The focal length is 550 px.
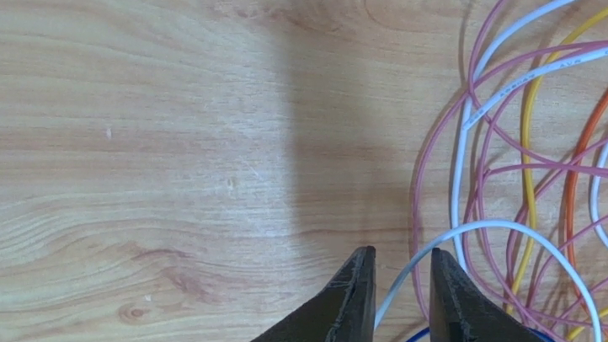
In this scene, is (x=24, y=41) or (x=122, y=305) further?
(x=122, y=305)

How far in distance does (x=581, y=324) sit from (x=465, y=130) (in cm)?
7.1

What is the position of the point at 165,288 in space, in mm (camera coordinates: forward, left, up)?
(170, 40, -35)

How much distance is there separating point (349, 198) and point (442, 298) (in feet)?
0.190

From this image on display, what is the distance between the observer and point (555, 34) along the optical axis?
13.6 centimetres

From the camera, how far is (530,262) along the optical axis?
15.8 centimetres

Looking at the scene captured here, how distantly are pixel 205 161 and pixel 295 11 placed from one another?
0.047m

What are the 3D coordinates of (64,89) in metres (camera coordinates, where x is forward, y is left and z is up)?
(0.153, 0.059, 0.020)

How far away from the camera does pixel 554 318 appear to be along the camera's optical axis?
0.528ft

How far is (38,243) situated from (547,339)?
0.511ft

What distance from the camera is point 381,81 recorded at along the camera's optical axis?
144mm

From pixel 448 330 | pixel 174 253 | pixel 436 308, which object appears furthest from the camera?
pixel 174 253

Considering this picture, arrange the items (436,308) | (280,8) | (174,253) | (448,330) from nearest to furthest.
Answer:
(448,330) < (436,308) < (280,8) < (174,253)

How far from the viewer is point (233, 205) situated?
0.160 m

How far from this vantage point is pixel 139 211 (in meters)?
0.163

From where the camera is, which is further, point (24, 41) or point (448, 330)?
point (24, 41)

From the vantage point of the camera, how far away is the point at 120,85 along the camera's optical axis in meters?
0.151

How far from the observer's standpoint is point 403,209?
0.156 m

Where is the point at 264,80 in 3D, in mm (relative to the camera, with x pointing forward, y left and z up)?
(147, 9, 23)

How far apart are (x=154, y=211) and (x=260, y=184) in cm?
3.1

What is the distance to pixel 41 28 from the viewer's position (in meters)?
0.148

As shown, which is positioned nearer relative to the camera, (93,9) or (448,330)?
(448,330)

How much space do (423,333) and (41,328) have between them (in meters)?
0.115
